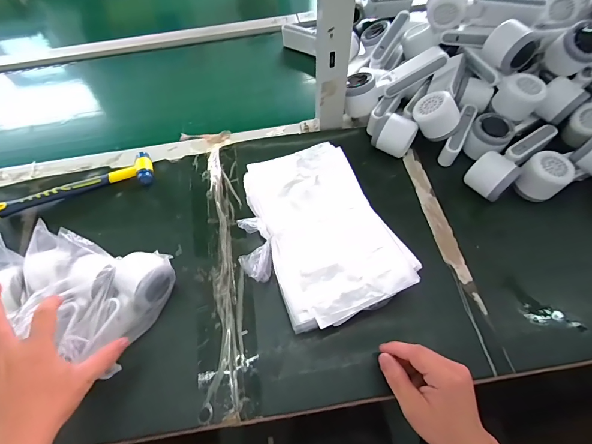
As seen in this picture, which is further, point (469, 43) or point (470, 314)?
point (469, 43)

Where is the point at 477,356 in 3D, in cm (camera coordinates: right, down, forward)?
(21.8, 16.1, 41.0)

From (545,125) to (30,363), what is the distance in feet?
2.369

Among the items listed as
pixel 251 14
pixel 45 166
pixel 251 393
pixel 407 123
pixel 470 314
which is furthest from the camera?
pixel 251 14

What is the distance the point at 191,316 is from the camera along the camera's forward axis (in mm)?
447

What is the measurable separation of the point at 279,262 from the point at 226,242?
10.3cm

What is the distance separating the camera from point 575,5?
537 mm

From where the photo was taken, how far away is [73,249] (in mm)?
415

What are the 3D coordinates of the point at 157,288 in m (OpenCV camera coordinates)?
(-0.175, 0.084, 0.421)

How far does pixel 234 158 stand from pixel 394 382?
39.2 centimetres

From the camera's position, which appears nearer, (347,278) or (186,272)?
(347,278)

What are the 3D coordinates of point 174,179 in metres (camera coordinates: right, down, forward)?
(-0.199, -0.069, 0.545)

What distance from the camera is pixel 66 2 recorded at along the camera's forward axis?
1.216 metres

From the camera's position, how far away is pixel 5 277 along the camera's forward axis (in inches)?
16.02

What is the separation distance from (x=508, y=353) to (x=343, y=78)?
0.417 metres

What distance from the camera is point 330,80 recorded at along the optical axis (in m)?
0.487

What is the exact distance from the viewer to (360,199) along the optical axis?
465 mm

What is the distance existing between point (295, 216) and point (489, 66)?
399mm

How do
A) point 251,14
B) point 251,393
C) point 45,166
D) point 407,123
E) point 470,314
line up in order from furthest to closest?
point 251,14 > point 45,166 > point 407,123 > point 470,314 > point 251,393

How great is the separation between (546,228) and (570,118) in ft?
0.578

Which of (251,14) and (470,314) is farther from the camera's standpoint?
(251,14)

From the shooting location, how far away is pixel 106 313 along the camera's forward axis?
1.304 feet

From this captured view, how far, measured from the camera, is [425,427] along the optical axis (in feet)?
1.128
